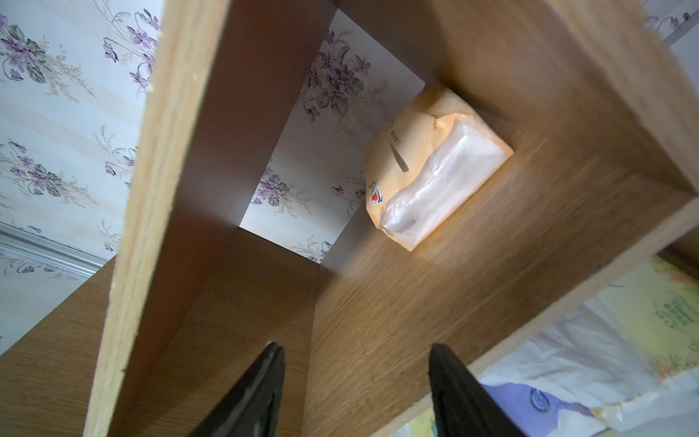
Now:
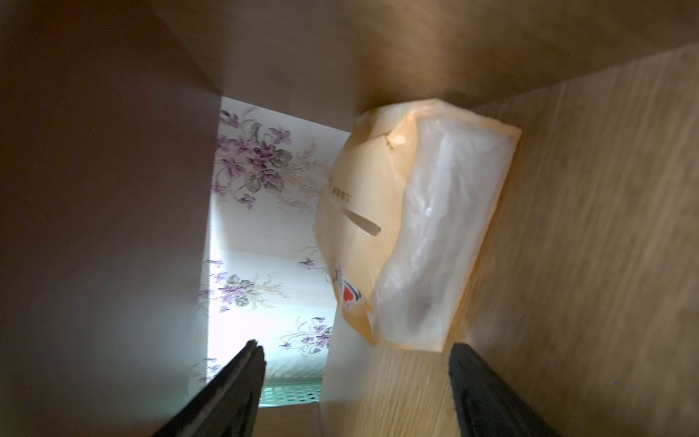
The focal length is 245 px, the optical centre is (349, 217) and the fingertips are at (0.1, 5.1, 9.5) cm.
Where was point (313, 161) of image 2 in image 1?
[379, 99]
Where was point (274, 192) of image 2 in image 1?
[337, 115]
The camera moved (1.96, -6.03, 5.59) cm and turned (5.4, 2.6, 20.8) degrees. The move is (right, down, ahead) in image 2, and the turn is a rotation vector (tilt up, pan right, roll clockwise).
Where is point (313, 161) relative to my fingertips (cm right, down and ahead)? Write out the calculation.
Same point in image 1: (379, 99)
Lens distortion: small, but non-square pixels can throw off triangulation
Depth ≈ 31.4 cm
Right of the camera ≈ -4.7 cm
Down from the camera ≈ -6.7 cm
From the fingertips = (right, down, depth) − fingertips = (-4.7, -6.7, 31.4) − (0.1, 5.1, 9.5) = (-4.8, -11.8, 21.9) cm
If I closed now, would that point be between the fingertips? no
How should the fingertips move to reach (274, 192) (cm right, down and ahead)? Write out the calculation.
Same point in image 1: (337, 115)
Lens distortion: small, but non-square pixels can throw off triangulation
Depth ≈ 32.6 cm
Right of the camera ≈ -10.0 cm
Down from the camera ≈ -3.1 cm
From the fingertips = (right, down, depth) − fingertips = (-10.0, -3.1, 32.6) − (0.1, 5.1, 9.5) = (-10.1, -8.2, 23.1) cm
If I closed now, would that point be between the fingertips? no
